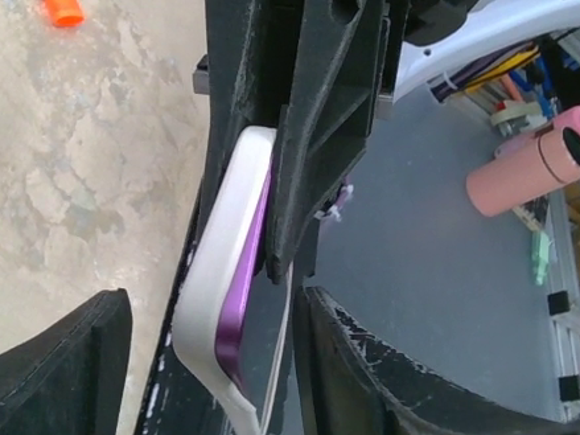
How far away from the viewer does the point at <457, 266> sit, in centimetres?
68.3 centimetres
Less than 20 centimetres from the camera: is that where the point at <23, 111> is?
no
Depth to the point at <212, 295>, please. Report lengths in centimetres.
14.1 centimetres
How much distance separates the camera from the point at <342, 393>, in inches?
3.5 inches
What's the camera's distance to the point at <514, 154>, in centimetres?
72.5 centimetres
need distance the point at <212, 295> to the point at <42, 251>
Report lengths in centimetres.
28.8 centimetres
